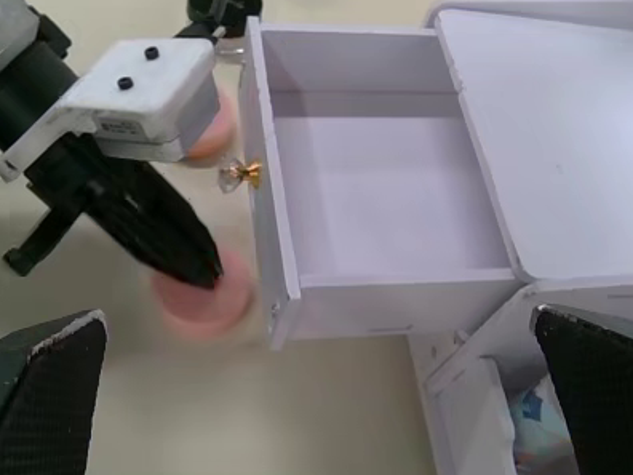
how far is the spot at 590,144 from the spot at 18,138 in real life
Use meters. approx 0.244 meters
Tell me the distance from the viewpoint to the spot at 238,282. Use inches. Maybe 13.4 inches.
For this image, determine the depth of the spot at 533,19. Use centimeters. 32.5 centimeters, roughly.
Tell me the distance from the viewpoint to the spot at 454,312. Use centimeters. That's 25.7 centimeters.
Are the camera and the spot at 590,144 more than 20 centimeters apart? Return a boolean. True
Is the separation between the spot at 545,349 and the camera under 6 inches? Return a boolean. True
